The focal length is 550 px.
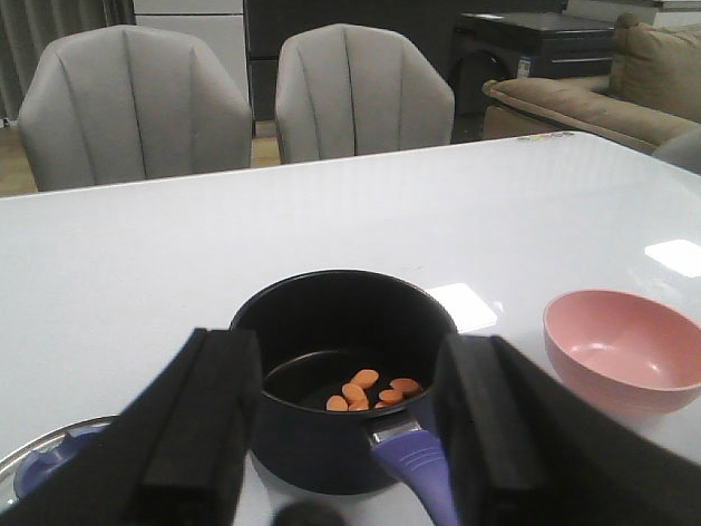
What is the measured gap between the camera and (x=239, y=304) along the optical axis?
58.4 centimetres

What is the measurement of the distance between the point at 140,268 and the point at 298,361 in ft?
0.849

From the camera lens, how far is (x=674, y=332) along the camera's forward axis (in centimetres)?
48.3

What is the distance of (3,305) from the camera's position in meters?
0.573

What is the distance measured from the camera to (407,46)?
4.612 feet

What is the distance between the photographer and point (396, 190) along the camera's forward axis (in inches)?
34.06

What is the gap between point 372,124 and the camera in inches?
56.58

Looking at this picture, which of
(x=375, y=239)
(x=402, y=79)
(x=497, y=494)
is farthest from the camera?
(x=402, y=79)

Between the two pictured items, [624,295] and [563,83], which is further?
[563,83]

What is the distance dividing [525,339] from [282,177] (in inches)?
19.74

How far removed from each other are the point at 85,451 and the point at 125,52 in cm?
134.6

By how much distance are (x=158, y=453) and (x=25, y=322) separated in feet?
1.829

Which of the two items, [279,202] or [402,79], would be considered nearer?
[279,202]

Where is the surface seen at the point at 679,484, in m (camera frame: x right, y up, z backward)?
(0.040, -0.027, -0.068)

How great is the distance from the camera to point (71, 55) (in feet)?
3.834

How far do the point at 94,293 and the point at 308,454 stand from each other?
35.2 cm

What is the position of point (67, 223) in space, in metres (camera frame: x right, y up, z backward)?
(-0.380, 0.053, -0.737)

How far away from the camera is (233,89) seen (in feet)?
4.108

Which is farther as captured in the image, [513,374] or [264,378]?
[264,378]

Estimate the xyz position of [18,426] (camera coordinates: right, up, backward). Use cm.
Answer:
(-26.0, -12.8, -43.7)

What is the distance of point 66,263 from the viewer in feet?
2.134

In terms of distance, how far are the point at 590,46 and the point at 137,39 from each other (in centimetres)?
156.6

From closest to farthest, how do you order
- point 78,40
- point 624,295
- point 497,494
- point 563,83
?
point 497,494 → point 624,295 → point 78,40 → point 563,83
